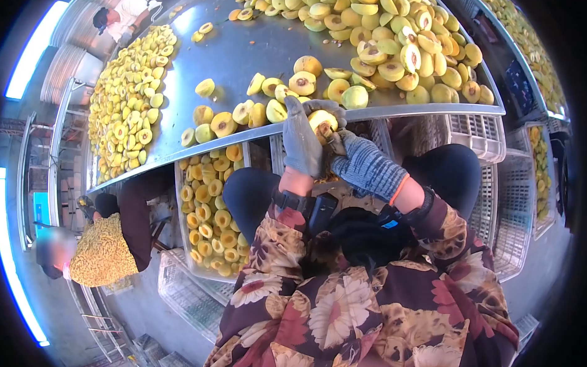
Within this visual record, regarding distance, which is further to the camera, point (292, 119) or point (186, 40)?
point (186, 40)

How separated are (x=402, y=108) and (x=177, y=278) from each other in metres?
1.283

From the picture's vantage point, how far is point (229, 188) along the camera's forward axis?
410 millimetres

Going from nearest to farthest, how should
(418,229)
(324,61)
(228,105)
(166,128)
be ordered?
(418,229) → (324,61) → (228,105) → (166,128)

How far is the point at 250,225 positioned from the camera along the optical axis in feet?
1.372

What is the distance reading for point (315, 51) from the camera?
0.428m

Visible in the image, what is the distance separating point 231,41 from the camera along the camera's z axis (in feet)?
1.631

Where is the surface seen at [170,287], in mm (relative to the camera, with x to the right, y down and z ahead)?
(-713, 605, 822)

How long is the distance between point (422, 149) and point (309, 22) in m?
0.582

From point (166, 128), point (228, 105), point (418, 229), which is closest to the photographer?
point (418, 229)

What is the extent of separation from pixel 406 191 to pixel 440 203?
2.77 inches

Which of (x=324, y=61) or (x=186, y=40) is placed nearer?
(x=324, y=61)

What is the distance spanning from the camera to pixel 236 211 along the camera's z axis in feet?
1.368

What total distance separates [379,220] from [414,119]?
40.3 cm

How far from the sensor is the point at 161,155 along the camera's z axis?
562 millimetres

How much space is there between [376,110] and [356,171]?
0.171 metres

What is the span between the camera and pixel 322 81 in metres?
0.426

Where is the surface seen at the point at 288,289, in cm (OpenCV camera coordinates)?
(-0.7, 16.8, 27.0)

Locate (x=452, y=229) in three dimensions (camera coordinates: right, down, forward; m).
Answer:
(0.238, 0.067, 0.205)

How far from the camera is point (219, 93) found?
19.60 inches

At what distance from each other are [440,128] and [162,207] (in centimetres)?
151.0

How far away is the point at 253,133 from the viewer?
40.6cm
